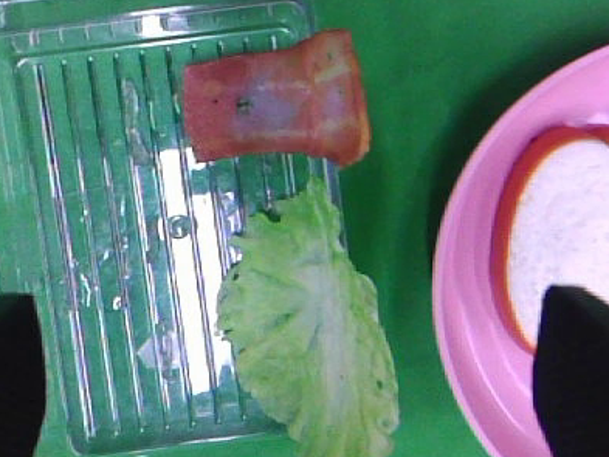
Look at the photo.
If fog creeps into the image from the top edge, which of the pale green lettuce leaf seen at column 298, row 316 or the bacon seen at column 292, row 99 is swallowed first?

The bacon

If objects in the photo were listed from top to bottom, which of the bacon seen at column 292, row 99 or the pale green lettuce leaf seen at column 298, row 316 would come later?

The pale green lettuce leaf

